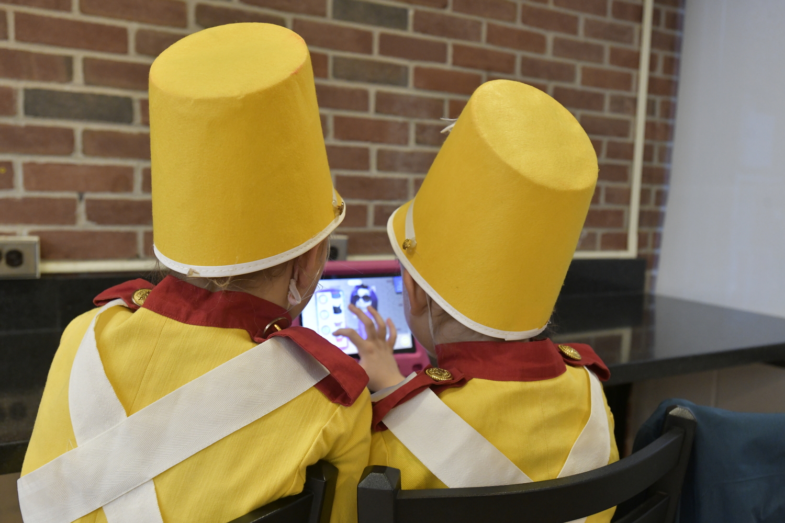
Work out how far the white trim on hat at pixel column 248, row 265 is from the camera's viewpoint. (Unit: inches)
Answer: 32.1 inches
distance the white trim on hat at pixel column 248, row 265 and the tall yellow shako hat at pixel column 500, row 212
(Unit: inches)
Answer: 11.5 inches
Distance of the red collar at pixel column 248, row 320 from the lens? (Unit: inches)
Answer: 32.0 inches
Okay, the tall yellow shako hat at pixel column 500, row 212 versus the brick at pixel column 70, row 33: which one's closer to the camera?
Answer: the tall yellow shako hat
